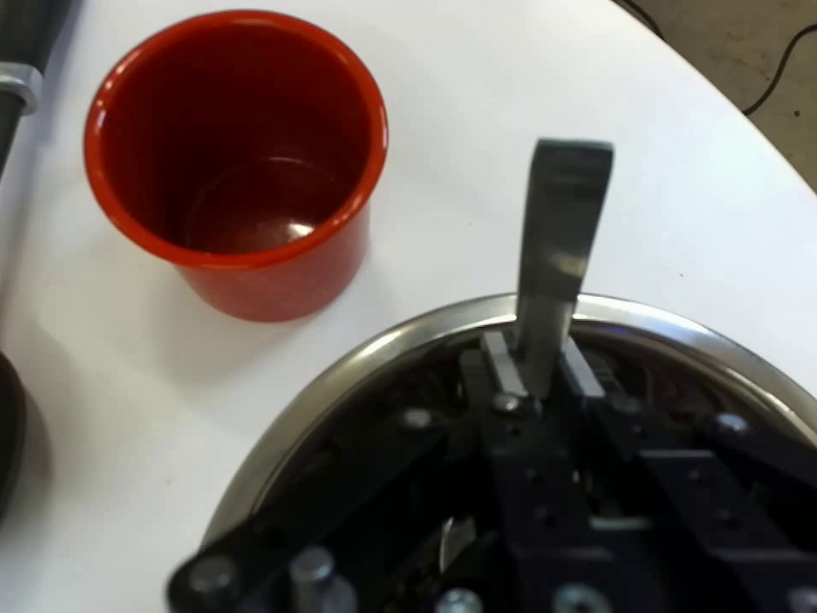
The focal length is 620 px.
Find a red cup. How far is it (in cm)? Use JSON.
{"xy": [237, 122], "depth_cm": 24.5}
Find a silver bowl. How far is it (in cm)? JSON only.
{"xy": [624, 322], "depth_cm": 19.2}
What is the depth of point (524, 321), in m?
0.147
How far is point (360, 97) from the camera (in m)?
0.200
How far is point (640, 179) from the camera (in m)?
0.286
